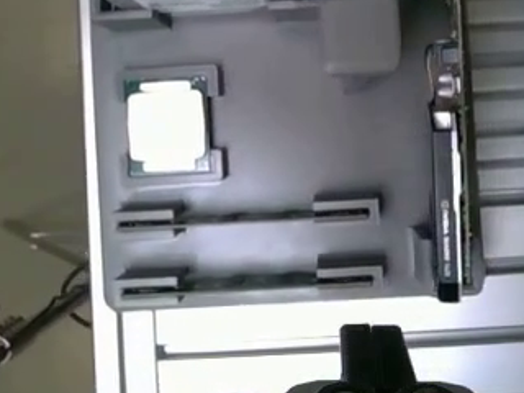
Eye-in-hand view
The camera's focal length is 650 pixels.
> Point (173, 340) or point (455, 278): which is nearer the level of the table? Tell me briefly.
It's point (173, 340).
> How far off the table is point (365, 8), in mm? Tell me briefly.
It's 145 mm up.
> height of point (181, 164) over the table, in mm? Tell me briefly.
Its height is 21 mm.
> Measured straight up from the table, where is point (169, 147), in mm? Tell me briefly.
Its height is 22 mm.
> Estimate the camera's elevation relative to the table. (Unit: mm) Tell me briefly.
It's 376 mm up.
